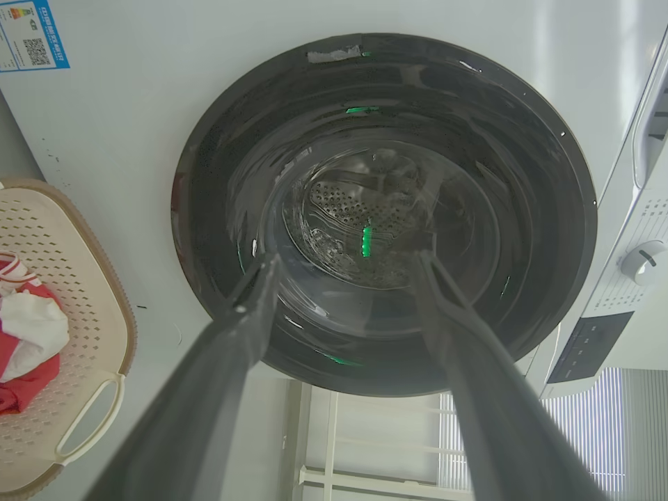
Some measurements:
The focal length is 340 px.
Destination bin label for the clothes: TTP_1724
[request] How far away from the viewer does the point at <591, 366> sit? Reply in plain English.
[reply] The z-distance from the camera to the point at <591, 366> is 569 millimeters.
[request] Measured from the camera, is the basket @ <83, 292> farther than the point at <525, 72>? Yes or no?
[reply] Yes
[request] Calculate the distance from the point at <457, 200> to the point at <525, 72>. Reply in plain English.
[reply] In the real scene, the point at <457, 200> and the point at <525, 72> are separated by 154 millimeters, point to point.
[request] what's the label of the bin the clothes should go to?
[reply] The clothes should go to the bin labelled TTP_1724.
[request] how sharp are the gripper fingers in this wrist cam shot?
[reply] Blurry, out of focus
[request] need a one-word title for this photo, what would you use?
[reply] Laundry
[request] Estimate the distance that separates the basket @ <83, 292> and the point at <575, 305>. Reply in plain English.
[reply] From the basket @ <83, 292> to the point at <575, 305> it is 687 millimeters.
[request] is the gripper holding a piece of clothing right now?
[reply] No, there's no clothing between the fingers.
